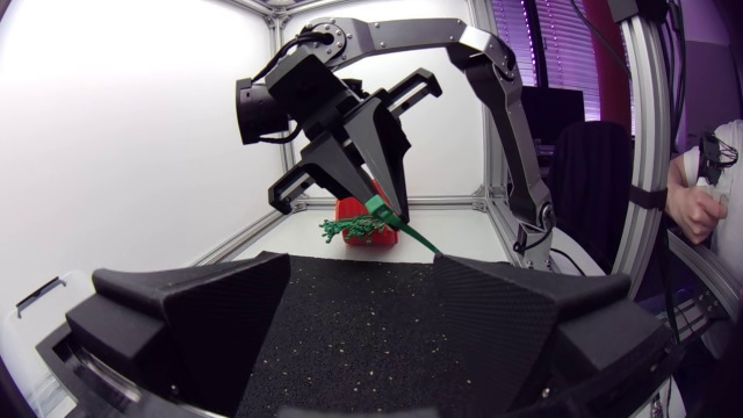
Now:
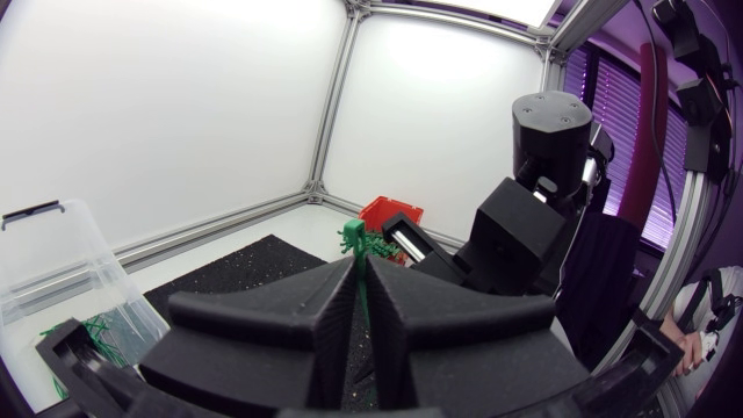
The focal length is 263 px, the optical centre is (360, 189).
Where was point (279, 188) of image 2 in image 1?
[261, 208]
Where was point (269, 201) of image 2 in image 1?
[255, 222]
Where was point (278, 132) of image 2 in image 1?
[240, 156]
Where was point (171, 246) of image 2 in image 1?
hidden
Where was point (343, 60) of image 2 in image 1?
hidden
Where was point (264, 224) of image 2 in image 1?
[256, 244]
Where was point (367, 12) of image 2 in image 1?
[285, 17]
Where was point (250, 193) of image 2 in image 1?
[234, 220]
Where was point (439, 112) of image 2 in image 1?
[384, 83]
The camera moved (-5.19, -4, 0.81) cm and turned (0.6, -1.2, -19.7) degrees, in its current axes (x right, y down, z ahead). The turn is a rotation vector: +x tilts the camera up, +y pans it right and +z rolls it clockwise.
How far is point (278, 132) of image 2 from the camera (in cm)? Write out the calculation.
Same point in image 1: (240, 156)
Lens distortion: too large to triangulate
Depth by eye ≈ 73.6 cm
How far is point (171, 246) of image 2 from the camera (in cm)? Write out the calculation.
Same point in image 1: hidden, so can't triangulate
Depth by eye ≈ 43.7 cm
